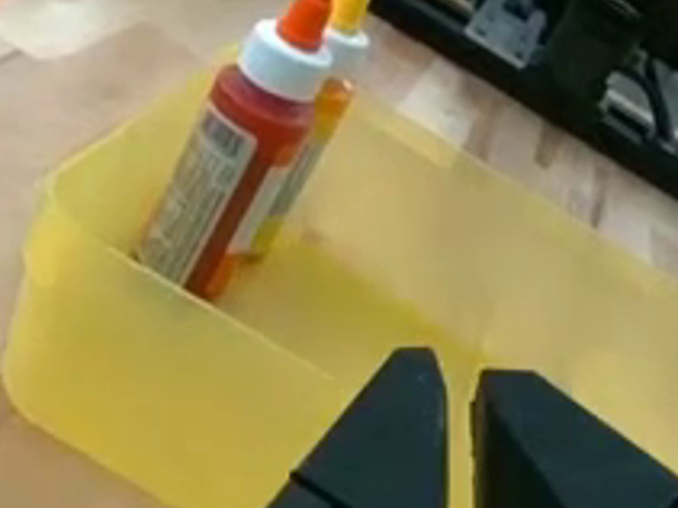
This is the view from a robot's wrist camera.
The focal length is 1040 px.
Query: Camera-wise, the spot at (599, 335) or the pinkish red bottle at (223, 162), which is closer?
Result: the pinkish red bottle at (223, 162)
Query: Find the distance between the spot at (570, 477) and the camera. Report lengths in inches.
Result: around 3.0 in
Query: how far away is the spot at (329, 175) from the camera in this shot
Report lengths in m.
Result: around 0.441 m
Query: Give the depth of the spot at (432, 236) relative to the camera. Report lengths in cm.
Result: around 44.3 cm
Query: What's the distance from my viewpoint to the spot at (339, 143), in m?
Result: around 0.434 m
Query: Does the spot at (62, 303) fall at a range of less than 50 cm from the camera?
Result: yes
